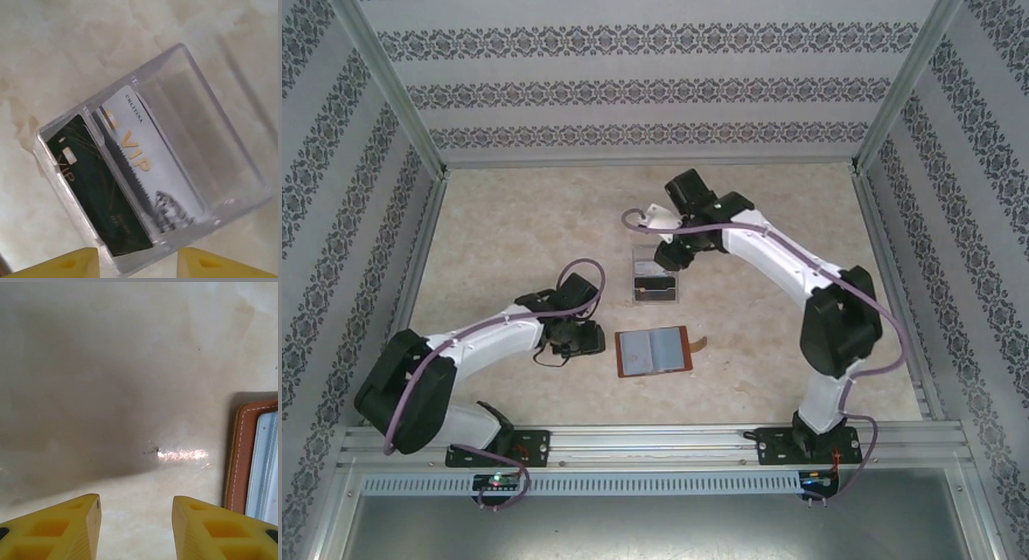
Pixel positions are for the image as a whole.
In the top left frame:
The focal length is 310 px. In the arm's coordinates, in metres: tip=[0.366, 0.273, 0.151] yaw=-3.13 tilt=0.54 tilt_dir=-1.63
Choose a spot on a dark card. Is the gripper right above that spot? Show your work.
Dark card: pixel (104, 194)
Spot straight below the gripper: (130, 217)
Gap right in the picture ≈ -0.016 m
Gap up in the picture ≈ 0.013 m
Picture right, in the arm's axes = (cos(yaw), sin(yaw)) = (cos(-3.13), sin(-3.13)) = (-1.000, -0.012)
Picture up, in the arm's axes = (-sin(yaw), cos(yaw)) = (0.012, -1.000)
Move = gap right × picture right + gap up × picture up = -0.016 × (-1.000, -0.012) + 0.013 × (0.012, -1.000) = (0.016, -0.013) m
Target = tip + move = (0.366, 0.273) + (0.016, -0.013) = (0.382, 0.260) m
Distance to move = √(0.016² + (-0.013)²) = 0.021 m
Lined up (within 0.02 m)? 0.021 ≥ 0.02, so no
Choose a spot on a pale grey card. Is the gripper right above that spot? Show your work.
Pale grey card: pixel (149, 164)
Spot straight below the gripper: (130, 217)
Gap right in the picture ≈ 0.011 m
Gap up in the picture ≈ 0.032 m
Picture right, in the arm's axes = (cos(yaw), sin(yaw)) = (cos(-3.13), sin(-3.13)) = (-1.000, -0.012)
Picture up, in the arm's axes = (-sin(yaw), cos(yaw)) = (0.012, -1.000)
Move = gap right × picture right + gap up × picture up = 0.011 × (-1.000, -0.012) + 0.032 × (0.012, -1.000) = (-0.011, -0.032) m
Target = tip + move = (0.366, 0.273) + (-0.011, -0.032) = (0.355, 0.241) m
Distance to move = √((-0.011)² + (-0.032)²) = 0.034 m
Lined up (within 0.02 m)? 0.034 ≥ 0.02, so no
